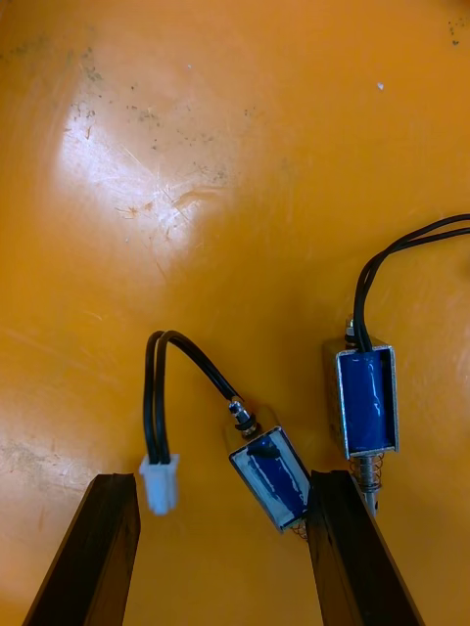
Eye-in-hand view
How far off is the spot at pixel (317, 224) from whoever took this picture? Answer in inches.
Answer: 4.2in
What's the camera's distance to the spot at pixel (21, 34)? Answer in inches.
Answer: 3.9in
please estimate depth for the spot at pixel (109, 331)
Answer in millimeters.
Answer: 110mm
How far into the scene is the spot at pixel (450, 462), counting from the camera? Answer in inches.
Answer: 4.6in
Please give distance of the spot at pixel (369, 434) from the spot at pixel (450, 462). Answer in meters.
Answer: 0.038m
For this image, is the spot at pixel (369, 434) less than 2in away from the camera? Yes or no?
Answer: no
